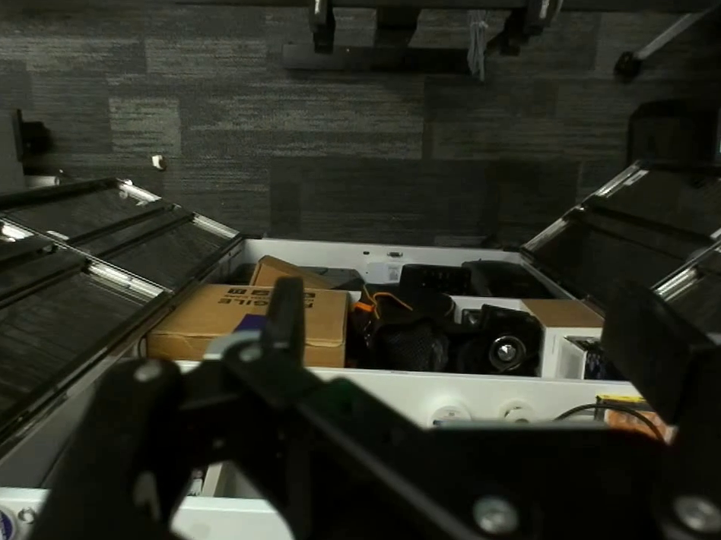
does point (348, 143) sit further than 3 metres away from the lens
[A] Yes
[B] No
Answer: B
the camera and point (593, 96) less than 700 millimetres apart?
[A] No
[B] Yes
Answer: A
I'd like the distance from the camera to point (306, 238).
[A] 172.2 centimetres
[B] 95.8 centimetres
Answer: A
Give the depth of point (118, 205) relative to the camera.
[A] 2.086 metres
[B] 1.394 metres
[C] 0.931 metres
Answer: B
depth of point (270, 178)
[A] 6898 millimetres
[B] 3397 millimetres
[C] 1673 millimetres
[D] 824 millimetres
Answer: C
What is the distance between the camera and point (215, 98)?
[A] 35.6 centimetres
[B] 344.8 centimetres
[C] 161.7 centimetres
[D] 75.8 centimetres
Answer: C
